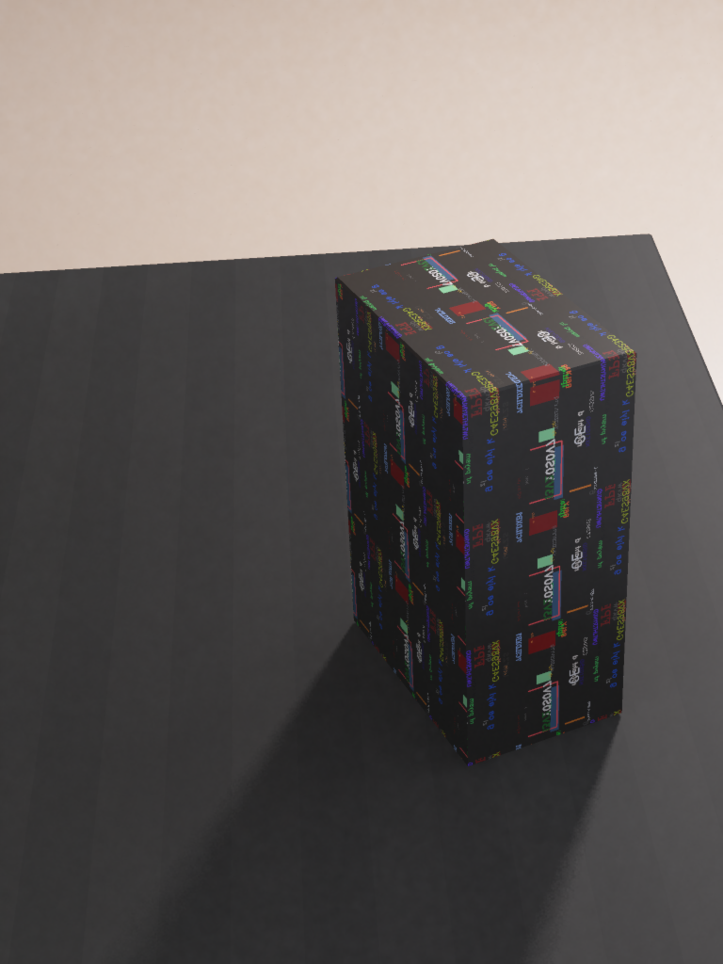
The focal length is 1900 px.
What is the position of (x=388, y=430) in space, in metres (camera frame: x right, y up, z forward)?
(0.010, 0.019, 0.697)

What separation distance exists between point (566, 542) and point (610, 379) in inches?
2.54

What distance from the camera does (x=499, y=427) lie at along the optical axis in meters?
0.639

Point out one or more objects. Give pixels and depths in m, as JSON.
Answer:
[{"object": "box", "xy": [488, 493], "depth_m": 0.651}]

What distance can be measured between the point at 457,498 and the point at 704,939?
0.170 m

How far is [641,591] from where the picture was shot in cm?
80.2

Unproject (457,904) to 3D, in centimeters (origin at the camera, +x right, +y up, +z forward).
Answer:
(3.3, -14.5, 65.5)

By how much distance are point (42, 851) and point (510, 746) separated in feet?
0.582

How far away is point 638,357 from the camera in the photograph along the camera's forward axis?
0.970 metres

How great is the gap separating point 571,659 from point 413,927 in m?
0.122

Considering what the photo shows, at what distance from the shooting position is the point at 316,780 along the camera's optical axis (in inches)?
27.98

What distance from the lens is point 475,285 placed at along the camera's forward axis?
0.695 meters

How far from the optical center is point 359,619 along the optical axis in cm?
78.6

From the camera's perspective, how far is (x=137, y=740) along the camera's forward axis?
73.5 centimetres

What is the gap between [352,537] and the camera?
76.5 cm

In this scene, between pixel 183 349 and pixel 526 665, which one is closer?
pixel 526 665

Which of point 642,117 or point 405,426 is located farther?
point 642,117

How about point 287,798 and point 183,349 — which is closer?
point 287,798
